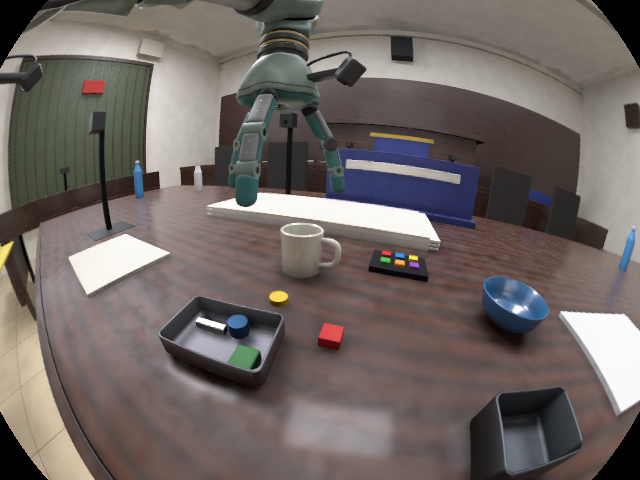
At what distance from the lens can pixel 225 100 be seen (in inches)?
131.39

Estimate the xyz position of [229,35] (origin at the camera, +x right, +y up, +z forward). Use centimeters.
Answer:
(-208.6, 471.4, 315.1)

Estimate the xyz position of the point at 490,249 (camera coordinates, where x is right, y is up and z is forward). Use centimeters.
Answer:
(56.2, -3.1, 56.8)

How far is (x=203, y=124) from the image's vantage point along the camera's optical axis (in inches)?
182.68

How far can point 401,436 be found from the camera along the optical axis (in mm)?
124

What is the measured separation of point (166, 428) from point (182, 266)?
33.3 cm

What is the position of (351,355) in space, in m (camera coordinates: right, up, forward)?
(0.036, -0.130, 0.222)

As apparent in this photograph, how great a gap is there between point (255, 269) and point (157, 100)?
537.1 cm

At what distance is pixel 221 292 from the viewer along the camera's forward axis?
31.9 centimetres

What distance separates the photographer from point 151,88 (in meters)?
2.869

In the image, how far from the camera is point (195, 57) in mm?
3517

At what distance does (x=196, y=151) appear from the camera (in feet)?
15.416

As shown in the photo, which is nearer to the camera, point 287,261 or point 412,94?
point 287,261

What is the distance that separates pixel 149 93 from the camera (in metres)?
2.881

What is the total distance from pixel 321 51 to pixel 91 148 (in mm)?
5030

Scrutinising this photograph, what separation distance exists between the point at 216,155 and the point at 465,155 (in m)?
2.866

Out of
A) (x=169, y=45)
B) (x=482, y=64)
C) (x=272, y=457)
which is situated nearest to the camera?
(x=272, y=457)

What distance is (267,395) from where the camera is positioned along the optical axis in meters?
0.166

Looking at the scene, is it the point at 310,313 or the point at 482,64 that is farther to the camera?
the point at 482,64

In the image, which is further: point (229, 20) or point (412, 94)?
point (229, 20)

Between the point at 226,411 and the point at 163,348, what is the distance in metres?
0.117

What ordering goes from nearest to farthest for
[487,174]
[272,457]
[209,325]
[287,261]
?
[272,457]
[209,325]
[287,261]
[487,174]

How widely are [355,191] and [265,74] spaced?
2.772 ft
